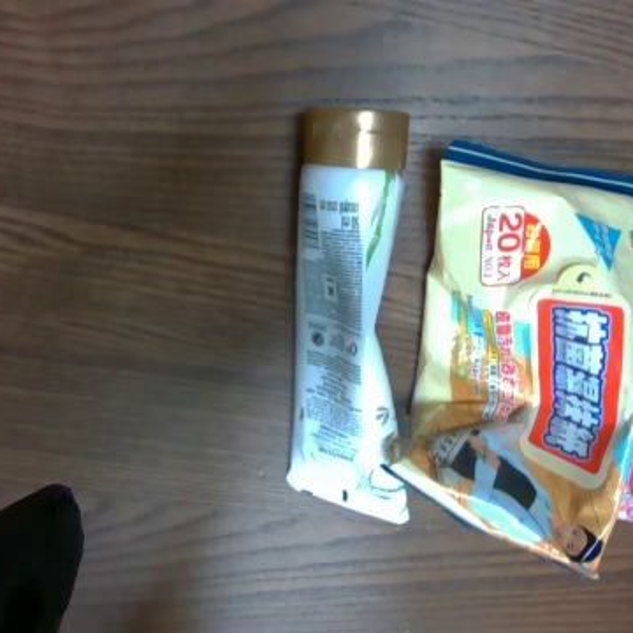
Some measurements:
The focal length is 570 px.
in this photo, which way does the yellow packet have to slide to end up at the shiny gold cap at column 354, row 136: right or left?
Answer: Left.
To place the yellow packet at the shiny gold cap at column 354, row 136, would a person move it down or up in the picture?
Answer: Up.
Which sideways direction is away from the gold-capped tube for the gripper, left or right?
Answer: Right.
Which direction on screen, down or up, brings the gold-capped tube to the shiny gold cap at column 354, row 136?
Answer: Up.
